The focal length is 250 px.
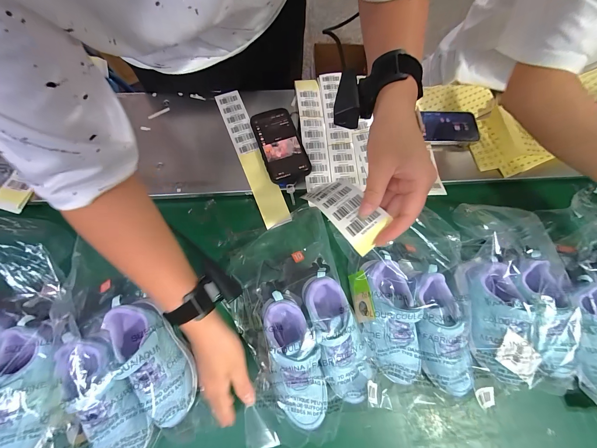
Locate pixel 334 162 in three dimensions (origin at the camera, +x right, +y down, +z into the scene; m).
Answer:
(0.071, -0.120, 0.496)

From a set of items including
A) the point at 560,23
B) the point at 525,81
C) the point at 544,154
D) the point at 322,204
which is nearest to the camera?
the point at 322,204

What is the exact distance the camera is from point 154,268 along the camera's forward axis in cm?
30.5

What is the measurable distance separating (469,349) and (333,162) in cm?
38.4

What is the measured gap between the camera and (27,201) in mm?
449

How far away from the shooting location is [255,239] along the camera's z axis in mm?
471

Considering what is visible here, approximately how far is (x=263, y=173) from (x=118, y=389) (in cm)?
39.9

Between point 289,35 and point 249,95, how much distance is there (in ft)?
0.49

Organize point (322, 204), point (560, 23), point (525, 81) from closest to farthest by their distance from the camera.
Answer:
point (322, 204) < point (560, 23) < point (525, 81)

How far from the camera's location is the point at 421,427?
393mm

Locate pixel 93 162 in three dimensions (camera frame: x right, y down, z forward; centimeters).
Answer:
(-19.3, -5.8, 23.7)

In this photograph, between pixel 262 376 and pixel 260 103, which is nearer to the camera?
pixel 262 376

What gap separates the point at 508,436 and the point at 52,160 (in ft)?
2.26

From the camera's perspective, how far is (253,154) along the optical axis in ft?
1.63

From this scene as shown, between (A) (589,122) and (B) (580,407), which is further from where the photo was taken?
(B) (580,407)

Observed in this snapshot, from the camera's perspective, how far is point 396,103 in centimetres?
25.1

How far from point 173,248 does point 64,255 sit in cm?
23.6

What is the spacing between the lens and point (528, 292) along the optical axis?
0.41m

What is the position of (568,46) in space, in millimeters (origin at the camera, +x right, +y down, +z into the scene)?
(371, -244, 346)

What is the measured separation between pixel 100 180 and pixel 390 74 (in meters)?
0.31

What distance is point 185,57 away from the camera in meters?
0.46

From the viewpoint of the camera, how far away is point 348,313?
37.8 cm

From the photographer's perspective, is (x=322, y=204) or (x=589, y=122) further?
(x=589, y=122)
